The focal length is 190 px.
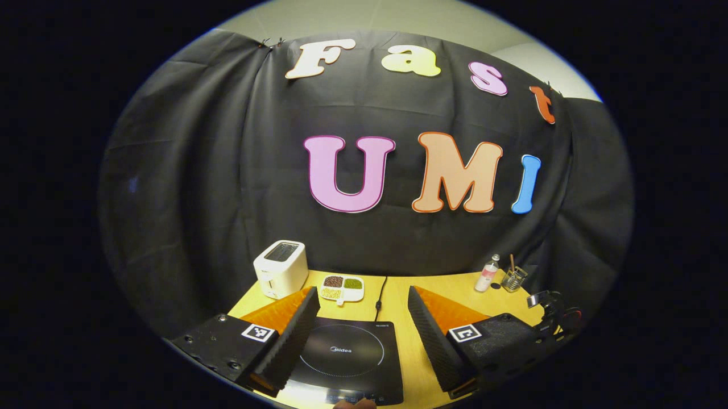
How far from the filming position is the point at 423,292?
0.13m

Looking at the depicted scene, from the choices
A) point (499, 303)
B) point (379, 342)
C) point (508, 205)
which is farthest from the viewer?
point (508, 205)

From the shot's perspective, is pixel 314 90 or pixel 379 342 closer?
pixel 379 342

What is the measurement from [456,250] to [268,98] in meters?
1.09

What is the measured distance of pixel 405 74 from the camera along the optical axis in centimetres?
49.0

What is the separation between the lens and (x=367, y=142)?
571mm

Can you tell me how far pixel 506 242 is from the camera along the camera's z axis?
667 mm

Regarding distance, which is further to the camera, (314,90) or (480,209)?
(480,209)

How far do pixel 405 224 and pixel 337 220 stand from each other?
0.25 metres

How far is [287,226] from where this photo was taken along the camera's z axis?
2.271 ft

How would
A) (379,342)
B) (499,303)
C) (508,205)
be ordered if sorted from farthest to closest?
1. (508,205)
2. (499,303)
3. (379,342)

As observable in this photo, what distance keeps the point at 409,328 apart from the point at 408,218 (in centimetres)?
44.1

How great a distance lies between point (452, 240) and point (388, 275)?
12.70 inches

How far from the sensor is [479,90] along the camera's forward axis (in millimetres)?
468

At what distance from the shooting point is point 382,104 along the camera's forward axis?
21.09 inches

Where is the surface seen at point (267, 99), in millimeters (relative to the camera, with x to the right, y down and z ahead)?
(-404, -516, 548)

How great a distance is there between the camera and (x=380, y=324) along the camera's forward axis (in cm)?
41.7

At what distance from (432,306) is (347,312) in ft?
1.69

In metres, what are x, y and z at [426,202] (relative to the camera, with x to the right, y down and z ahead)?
(0.221, -0.023, 0.615)

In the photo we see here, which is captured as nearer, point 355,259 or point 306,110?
point 306,110

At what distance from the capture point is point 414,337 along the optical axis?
1.300ft

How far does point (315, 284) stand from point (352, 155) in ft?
1.85

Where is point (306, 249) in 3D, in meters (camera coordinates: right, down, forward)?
(-0.243, 0.195, 0.717)
